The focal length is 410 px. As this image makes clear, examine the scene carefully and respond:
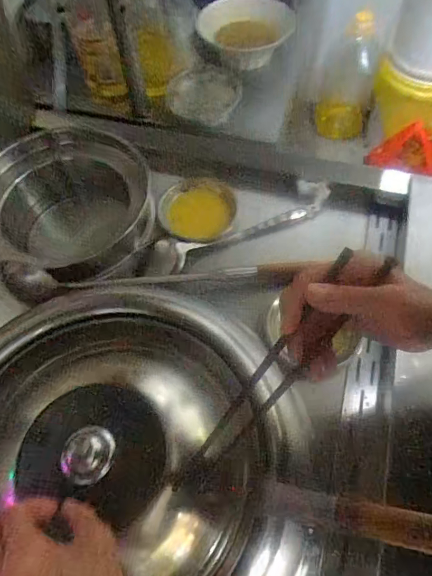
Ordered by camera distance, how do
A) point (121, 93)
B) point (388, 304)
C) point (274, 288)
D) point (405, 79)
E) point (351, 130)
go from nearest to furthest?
1. point (388, 304)
2. point (274, 288)
3. point (121, 93)
4. point (405, 79)
5. point (351, 130)

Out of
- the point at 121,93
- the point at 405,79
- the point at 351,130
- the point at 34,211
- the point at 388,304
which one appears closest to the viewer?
the point at 388,304

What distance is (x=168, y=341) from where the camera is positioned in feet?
1.783

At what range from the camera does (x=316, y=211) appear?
0.783 m

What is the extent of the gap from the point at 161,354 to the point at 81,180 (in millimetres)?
442

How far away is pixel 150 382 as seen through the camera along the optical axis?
0.523 metres

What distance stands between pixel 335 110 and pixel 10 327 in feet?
5.774

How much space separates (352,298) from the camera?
11.70 inches

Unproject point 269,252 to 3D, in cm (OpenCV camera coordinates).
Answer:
(9.9, -6.5, 75.8)

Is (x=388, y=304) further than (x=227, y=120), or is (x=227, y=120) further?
(x=227, y=120)

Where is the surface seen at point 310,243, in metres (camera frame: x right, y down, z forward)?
(0.177, -0.083, 0.764)

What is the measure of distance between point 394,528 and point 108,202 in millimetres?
730

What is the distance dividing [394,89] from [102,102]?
1155mm

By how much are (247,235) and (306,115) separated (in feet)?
4.525

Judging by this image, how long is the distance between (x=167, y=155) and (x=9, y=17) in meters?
0.353

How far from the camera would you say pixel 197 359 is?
1.777ft

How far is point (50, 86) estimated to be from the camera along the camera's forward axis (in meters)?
0.832

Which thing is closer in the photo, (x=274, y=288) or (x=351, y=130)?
(x=274, y=288)

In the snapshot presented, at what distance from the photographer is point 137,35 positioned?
0.810 metres

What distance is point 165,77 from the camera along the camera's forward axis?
0.919 meters

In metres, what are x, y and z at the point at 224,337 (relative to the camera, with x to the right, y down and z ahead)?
(0.012, 0.070, 0.579)

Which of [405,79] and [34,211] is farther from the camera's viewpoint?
[405,79]

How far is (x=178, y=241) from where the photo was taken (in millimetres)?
716
